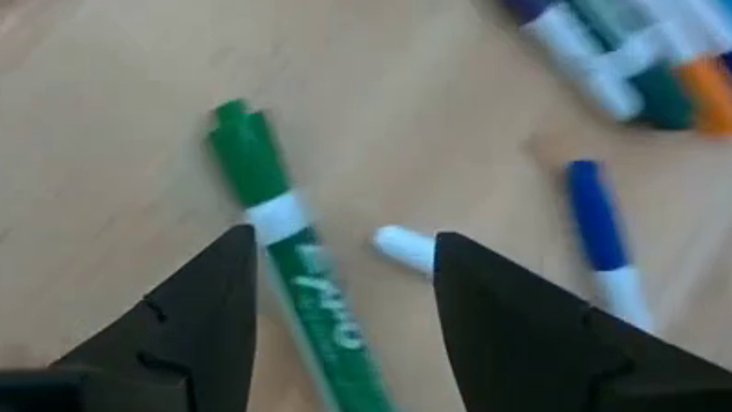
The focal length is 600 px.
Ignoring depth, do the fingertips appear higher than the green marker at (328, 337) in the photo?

yes

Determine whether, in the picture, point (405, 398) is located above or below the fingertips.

below

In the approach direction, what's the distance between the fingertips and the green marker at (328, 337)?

about 34 millimeters

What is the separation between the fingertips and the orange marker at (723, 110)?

about 183 millimeters

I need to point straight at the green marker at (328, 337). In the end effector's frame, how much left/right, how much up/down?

3 millimeters to the left; 45 millimeters down

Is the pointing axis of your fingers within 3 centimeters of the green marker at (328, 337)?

no

